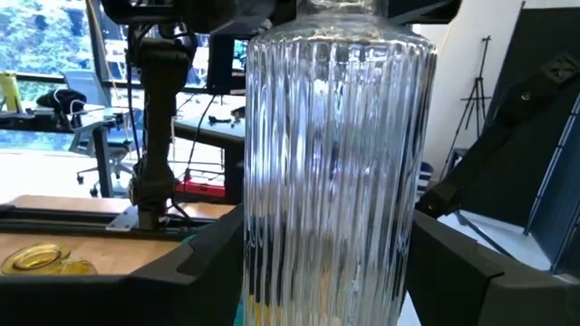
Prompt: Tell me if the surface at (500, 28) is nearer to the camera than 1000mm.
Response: No.

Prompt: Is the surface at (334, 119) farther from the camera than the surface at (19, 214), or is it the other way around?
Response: surface at (19, 214)

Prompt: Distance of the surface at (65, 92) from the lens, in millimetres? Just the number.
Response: 1847

